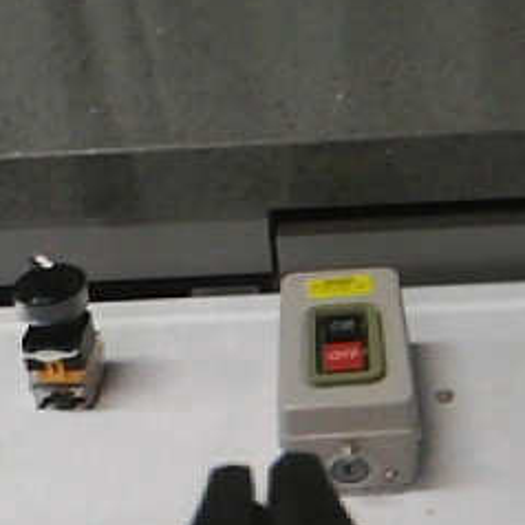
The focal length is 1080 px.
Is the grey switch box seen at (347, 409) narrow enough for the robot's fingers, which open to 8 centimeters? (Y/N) Y
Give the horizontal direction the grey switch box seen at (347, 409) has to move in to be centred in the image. left
